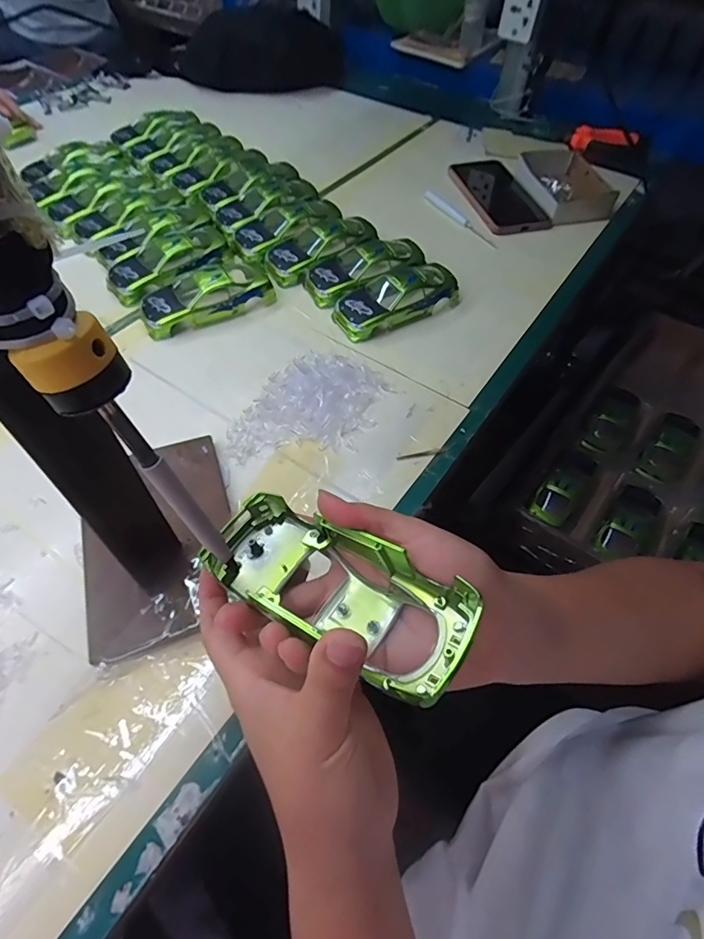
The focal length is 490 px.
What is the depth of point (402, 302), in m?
0.475
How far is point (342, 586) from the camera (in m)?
0.211
